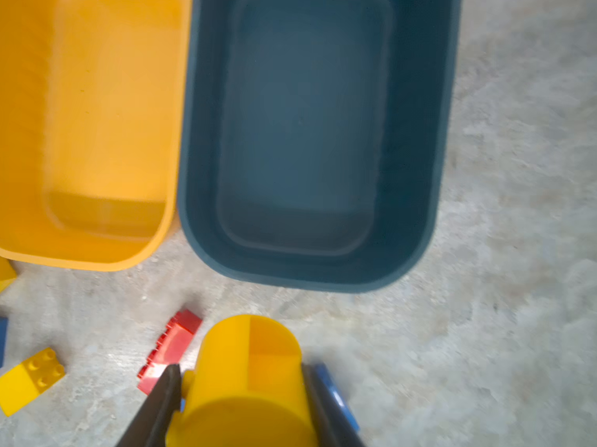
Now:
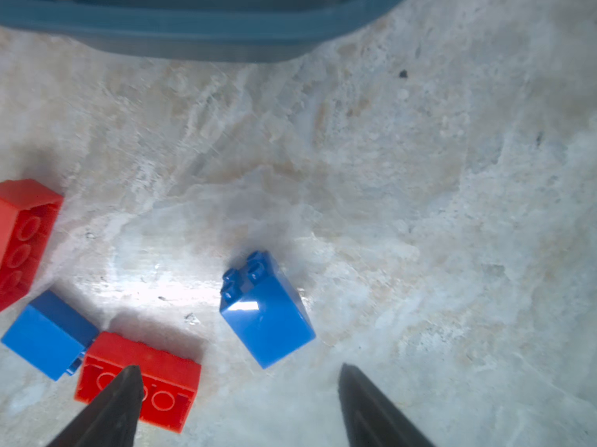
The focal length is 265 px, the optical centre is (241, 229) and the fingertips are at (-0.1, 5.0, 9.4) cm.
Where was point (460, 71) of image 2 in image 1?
[438, 267]
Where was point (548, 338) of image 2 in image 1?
out of view
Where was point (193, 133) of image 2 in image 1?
[282, 291]
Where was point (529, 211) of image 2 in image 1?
[499, 352]
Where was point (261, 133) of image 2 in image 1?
[321, 294]
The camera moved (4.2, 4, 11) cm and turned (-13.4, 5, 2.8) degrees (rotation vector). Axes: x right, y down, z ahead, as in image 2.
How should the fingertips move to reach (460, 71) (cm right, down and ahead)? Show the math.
Same point in image 1: (438, 267)
Lens distortion: small, but non-square pixels can throw off triangulation
Depth by eye: about 12.7 cm
Right of the camera: about 10.5 cm
Down from the camera: about -7.1 cm
From the fingertips = (right, down, depth) - fingertips = (10.5, -7.1, 12.7) - (-0.1, 5.0, 9.4) = (10.6, -12.1, 3.3) cm
Is that point where the fingertips would close? no
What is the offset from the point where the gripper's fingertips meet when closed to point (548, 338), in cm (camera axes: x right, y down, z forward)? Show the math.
Same point in image 1: out of view, so can't triangulate
Depth by eye: about 16.3 cm
Right of the camera: about 18.9 cm
Down from the camera: about 6.3 cm
From the fingertips = (right, down, depth) - fingertips = (18.9, 6.3, 16.3) - (-0.1, 5.0, 9.4) = (19.0, 1.3, 6.9) cm
Is that point where the fingertips would close? no
